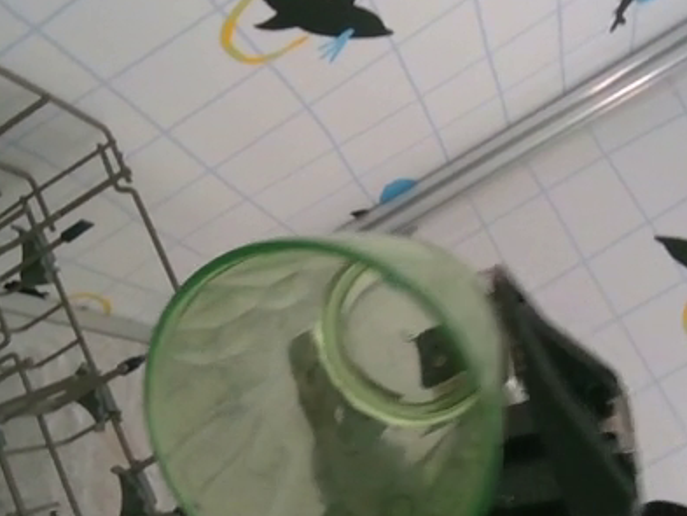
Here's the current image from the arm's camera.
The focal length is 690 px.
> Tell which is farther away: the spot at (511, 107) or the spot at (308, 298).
The spot at (511, 107)
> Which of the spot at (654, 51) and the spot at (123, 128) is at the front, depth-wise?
The spot at (123, 128)
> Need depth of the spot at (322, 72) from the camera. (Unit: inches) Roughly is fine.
22 inches
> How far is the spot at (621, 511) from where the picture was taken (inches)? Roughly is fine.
7 inches
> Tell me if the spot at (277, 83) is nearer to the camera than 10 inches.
No
